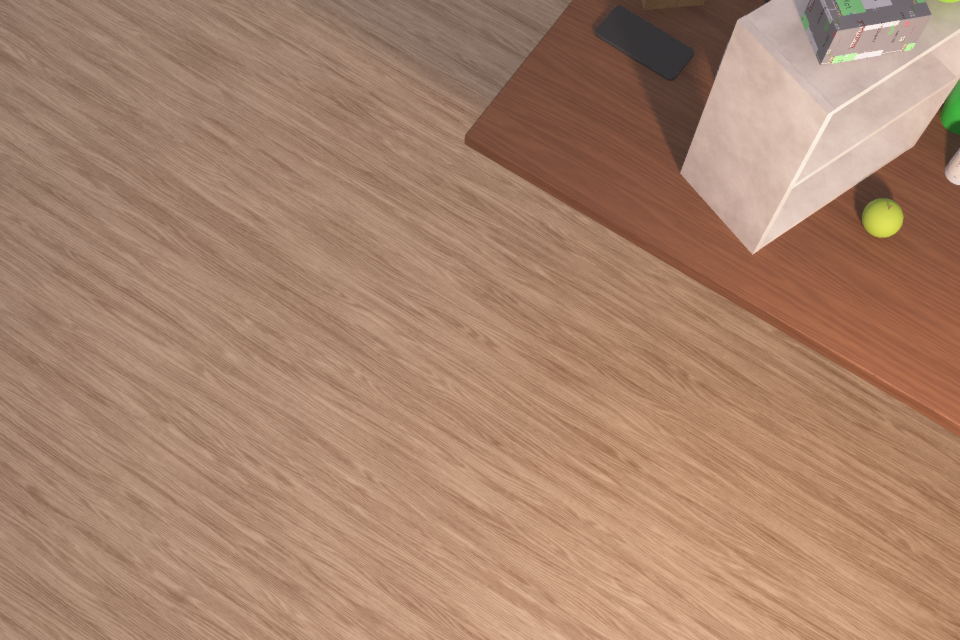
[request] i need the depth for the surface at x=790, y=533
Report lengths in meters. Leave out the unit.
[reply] 2.49
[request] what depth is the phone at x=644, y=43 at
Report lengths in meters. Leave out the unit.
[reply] 2.05
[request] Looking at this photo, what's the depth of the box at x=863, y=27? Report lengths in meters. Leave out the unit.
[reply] 1.53
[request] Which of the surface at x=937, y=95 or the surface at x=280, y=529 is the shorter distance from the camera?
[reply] surface at x=937, y=95
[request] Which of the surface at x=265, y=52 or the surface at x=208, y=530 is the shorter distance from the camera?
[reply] surface at x=208, y=530
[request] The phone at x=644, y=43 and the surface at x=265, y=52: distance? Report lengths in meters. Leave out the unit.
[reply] 1.17
